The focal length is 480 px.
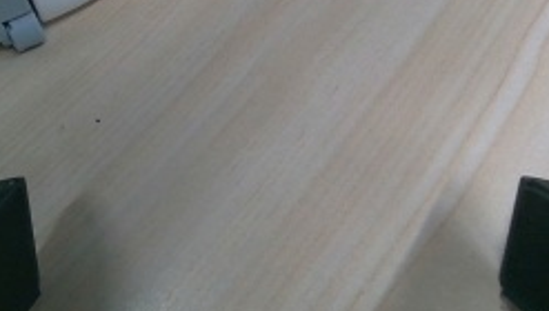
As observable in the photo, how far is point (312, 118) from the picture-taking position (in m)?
0.119

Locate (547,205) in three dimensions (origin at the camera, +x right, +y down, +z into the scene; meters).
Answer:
(0.041, 0.008, 0.077)

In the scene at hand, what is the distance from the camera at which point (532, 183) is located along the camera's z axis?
3.20 inches

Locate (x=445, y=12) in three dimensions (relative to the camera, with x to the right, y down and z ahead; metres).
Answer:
(0.047, -0.040, 0.140)

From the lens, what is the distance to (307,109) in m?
0.120

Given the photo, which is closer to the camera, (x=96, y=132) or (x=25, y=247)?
(x=25, y=247)

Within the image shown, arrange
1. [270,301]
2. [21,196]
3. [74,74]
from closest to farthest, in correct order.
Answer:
[21,196] → [270,301] → [74,74]

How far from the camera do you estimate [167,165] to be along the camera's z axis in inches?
4.31

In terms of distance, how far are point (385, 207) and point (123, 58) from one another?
0.074 m

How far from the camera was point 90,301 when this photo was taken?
0.094m

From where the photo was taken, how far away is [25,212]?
0.255 ft

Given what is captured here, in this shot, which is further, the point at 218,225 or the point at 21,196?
the point at 218,225

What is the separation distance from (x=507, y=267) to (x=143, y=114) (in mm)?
85

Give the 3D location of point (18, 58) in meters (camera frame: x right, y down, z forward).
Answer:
(-0.066, -0.025, 0.119)

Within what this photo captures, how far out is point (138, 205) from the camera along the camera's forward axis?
0.342 feet

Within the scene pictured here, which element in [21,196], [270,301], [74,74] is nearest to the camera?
[21,196]

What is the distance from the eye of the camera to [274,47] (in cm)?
12.9

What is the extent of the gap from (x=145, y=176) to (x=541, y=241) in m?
0.076

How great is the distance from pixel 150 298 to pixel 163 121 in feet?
0.139

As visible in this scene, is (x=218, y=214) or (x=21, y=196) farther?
(x=218, y=214)

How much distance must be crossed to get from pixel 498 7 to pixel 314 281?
3.77 inches

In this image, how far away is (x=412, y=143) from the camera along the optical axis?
0.119 m

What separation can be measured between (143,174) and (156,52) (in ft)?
0.117
